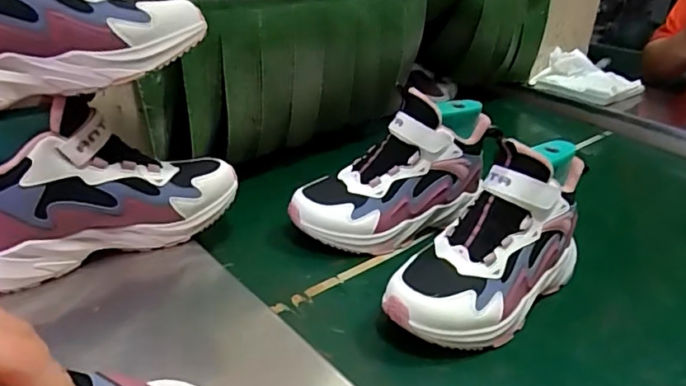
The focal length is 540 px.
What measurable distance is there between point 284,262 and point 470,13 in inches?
22.35

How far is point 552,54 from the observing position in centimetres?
108.9

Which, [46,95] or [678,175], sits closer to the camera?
[46,95]

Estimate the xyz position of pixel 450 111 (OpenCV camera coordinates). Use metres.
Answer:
(0.121, -0.091, 0.604)

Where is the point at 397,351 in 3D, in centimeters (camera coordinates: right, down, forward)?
(4.7, 13.6, 46.3)

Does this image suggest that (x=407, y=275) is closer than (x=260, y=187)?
Yes

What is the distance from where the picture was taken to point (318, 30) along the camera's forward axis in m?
0.671

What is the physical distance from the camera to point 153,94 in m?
0.569

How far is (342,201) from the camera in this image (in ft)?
1.896

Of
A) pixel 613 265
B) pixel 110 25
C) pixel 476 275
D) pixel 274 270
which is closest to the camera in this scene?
pixel 110 25

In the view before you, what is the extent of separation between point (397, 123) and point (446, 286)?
20.2 centimetres

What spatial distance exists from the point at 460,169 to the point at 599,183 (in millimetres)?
530

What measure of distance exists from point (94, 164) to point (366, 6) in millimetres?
413

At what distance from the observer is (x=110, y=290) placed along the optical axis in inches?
19.91

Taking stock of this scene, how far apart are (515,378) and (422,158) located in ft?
0.809

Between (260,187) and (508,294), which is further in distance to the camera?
(260,187)

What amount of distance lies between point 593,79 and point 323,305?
85.0cm

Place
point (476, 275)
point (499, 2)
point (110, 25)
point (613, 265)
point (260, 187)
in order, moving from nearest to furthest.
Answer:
point (110, 25)
point (476, 275)
point (260, 187)
point (499, 2)
point (613, 265)

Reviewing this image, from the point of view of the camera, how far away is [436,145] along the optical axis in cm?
58.8

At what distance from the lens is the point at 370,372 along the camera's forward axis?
44.2 centimetres

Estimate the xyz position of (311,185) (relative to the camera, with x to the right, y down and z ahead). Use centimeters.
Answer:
(-3.6, -0.8, 60.5)

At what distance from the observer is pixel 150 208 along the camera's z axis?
49.7 centimetres

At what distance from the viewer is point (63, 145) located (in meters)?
0.441
